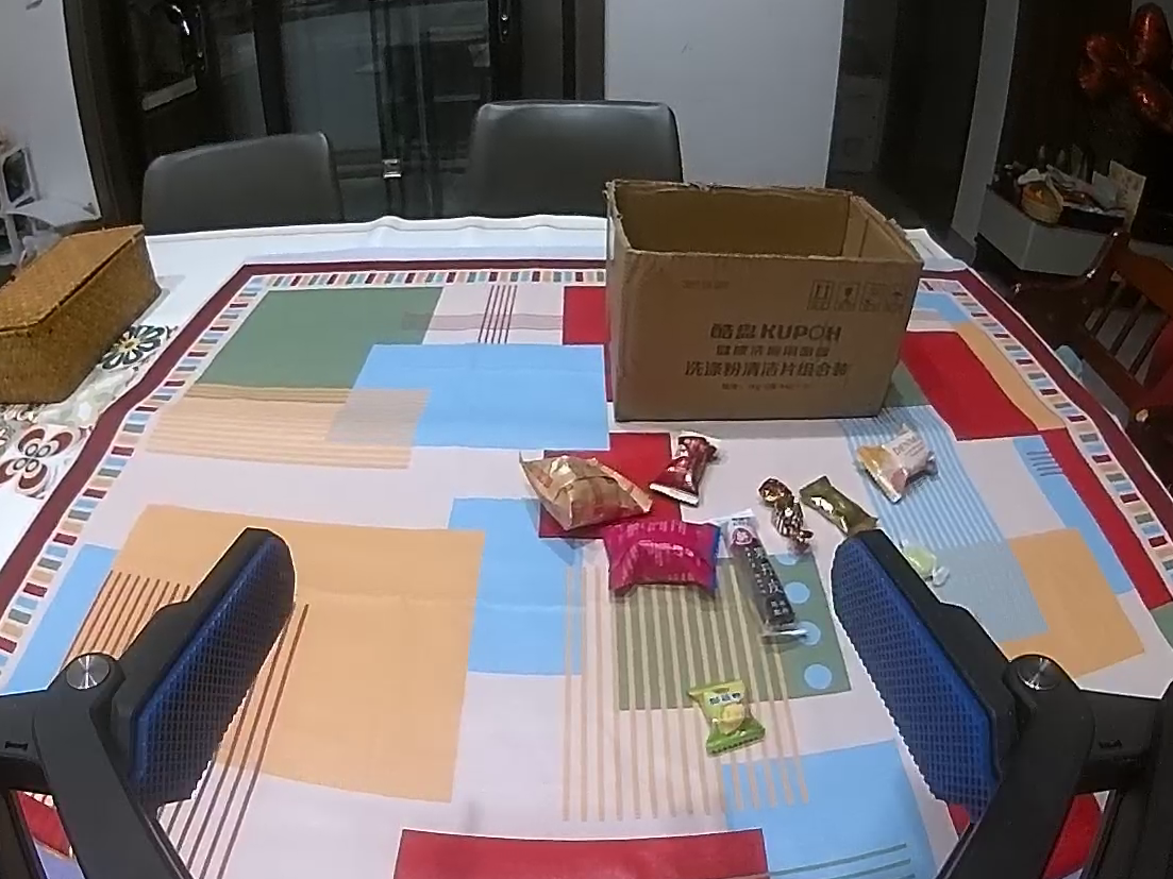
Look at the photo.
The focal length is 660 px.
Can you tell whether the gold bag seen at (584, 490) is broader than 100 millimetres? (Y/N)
N.

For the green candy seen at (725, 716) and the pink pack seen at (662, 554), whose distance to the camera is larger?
The pink pack.

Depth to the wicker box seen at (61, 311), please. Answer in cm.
53.0 centimetres.

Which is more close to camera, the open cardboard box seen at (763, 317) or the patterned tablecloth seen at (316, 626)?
The patterned tablecloth.

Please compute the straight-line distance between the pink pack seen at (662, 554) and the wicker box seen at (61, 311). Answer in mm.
618 millimetres.

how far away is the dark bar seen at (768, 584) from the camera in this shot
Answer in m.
0.360 metres.

